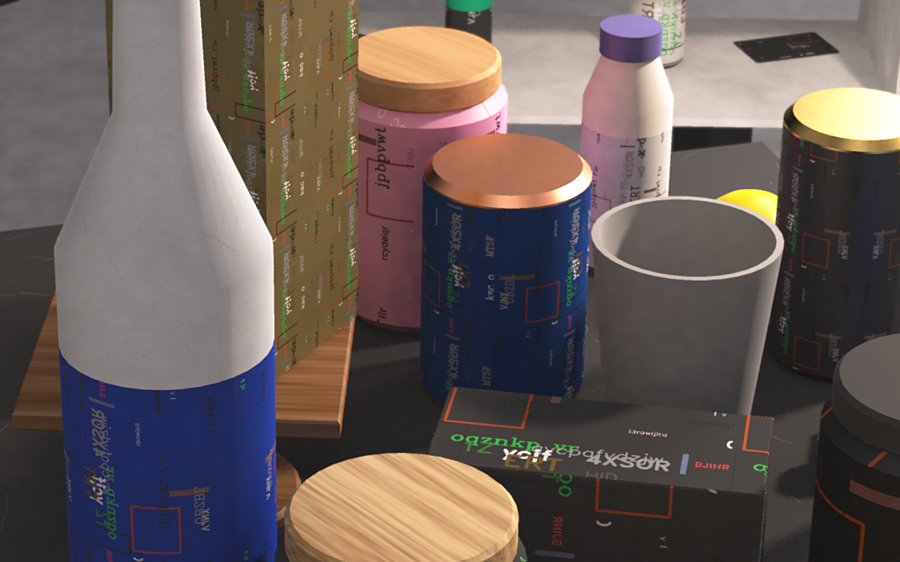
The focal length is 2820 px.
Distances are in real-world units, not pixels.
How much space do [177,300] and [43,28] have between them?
10.102ft

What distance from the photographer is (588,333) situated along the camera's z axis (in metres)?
1.329

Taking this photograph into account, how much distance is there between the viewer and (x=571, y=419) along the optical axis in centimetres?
111.5

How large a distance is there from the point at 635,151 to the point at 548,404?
0.262 meters

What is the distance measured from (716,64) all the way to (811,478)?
4.664 ft

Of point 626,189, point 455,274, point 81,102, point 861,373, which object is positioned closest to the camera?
point 861,373

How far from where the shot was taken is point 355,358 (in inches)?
51.29

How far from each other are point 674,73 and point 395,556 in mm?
1657

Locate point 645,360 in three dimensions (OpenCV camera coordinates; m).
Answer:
(0.080, 0.032, 1.157)

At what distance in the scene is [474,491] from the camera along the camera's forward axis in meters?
1.004

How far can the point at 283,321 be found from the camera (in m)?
1.121

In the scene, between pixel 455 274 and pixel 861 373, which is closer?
pixel 861 373

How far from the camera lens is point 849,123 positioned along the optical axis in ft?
4.101

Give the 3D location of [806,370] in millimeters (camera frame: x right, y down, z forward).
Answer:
(163, 41, 1287)

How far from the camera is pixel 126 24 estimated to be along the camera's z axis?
933 millimetres

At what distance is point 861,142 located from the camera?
1.234 meters

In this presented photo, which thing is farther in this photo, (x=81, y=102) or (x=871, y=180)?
(x=81, y=102)

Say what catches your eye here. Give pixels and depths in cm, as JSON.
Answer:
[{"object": "can", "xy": [504, 266], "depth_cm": 121.5}, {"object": "cup", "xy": [683, 317], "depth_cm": 114.0}]
